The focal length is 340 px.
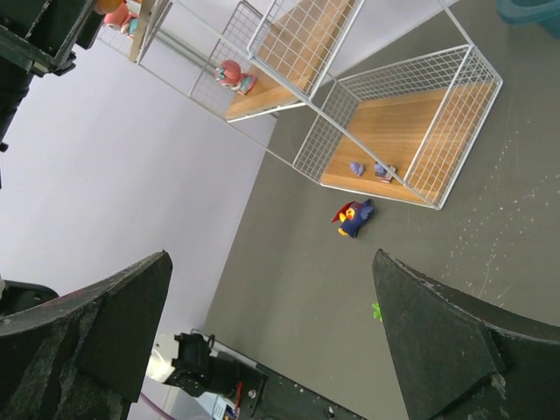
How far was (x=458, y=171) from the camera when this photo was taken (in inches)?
17.99

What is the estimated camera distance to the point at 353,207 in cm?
55.6

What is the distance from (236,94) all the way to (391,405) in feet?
1.663

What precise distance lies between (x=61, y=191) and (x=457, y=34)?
884 mm

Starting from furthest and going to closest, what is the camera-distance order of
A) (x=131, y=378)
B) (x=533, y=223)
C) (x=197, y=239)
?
1. (x=197, y=239)
2. (x=533, y=223)
3. (x=131, y=378)

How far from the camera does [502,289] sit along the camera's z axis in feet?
1.164

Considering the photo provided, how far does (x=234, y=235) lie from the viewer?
101.3 cm

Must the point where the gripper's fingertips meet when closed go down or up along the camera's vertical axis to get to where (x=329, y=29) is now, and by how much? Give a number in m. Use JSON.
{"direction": "up", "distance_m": 0.210}

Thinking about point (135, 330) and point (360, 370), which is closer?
point (135, 330)

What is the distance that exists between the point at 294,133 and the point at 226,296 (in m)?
0.473

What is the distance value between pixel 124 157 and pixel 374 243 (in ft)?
2.223

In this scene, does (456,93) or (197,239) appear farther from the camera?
(197,239)

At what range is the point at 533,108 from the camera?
412mm

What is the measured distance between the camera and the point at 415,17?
26.86 inches

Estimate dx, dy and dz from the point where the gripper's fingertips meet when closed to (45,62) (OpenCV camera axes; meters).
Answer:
(-0.178, -0.137, 0.115)

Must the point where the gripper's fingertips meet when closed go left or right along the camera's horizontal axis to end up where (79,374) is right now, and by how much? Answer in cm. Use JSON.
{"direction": "left", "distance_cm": 4.5}

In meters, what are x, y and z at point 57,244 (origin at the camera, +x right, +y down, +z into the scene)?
(-0.514, 0.073, 0.783)

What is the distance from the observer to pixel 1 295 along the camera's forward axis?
49.7 cm

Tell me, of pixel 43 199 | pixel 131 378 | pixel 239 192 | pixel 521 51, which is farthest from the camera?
pixel 239 192

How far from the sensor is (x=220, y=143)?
3.362 ft

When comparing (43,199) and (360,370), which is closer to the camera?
(360,370)

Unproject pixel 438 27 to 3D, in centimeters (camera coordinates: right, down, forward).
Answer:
(29.6, -34.5, 63.1)

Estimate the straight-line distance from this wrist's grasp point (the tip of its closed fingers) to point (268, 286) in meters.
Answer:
0.596

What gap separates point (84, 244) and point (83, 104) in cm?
34.7

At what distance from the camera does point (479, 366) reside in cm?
7.2

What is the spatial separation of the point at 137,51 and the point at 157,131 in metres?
0.482

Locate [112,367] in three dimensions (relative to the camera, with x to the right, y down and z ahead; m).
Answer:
(-0.048, 0.044, 0.097)
